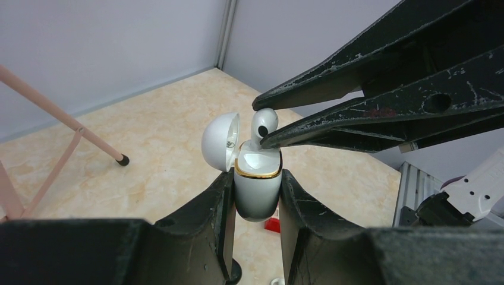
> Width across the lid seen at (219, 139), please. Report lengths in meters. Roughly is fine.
0.02
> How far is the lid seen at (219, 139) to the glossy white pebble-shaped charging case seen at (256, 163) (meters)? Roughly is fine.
0.02
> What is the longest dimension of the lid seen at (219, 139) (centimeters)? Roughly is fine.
3
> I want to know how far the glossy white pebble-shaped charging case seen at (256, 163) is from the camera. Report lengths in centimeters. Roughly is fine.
12
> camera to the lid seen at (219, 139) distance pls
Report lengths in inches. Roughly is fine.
5
